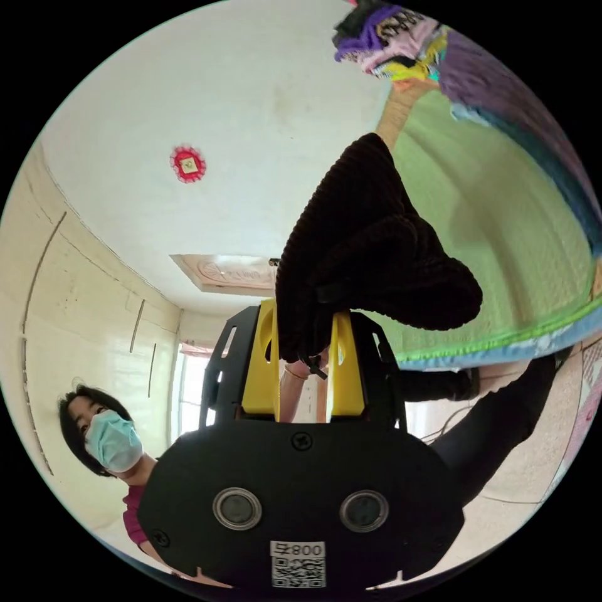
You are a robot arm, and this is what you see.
<question>Of the point at (232, 273) and the point at (217, 253), which is a longer way from the camera?</question>
<answer>The point at (232, 273)</answer>
<question>I'd like the distance from the camera to the point at (160, 285). (Unit: m)</question>
<answer>3.10 meters</answer>
<question>Quick one: the point at (190, 173) or the point at (205, 267), which is farther out from the camera?</question>
<answer>The point at (205, 267)</answer>
<question>Work out which of the point at (430, 426) and the point at (152, 258) is closer to the camera.</question>
<answer>The point at (430, 426)</answer>
<question>How far is the point at (160, 285) to the point at (152, 258)? (Unit: m)</question>
<answer>1.13 meters</answer>
